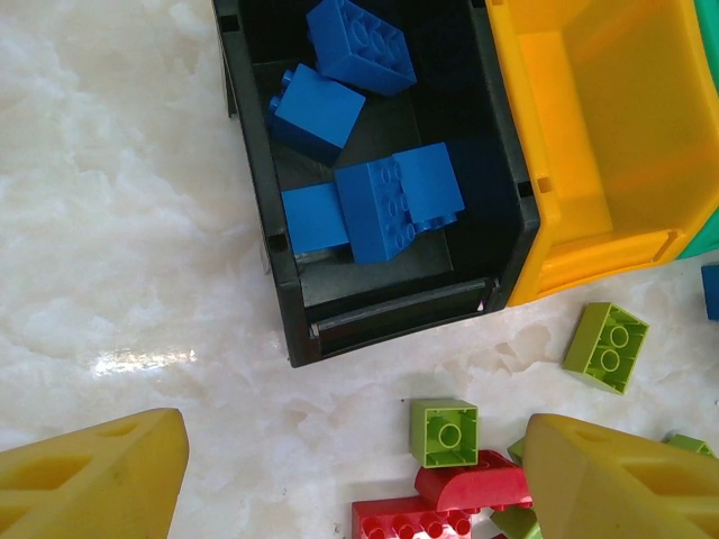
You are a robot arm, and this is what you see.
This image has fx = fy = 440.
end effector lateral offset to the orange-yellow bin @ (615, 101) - right 160 mm
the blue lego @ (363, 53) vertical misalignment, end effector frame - up 74 mm
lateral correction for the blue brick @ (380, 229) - right
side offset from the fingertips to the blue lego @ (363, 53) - right 4 mm
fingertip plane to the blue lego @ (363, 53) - 181 mm
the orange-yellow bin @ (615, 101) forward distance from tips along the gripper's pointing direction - 221 mm
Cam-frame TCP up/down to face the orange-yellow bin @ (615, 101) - up
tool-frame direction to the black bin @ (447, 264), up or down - down
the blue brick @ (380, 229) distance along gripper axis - 127 mm
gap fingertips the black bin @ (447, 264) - 185 mm
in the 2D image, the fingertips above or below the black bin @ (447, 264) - below
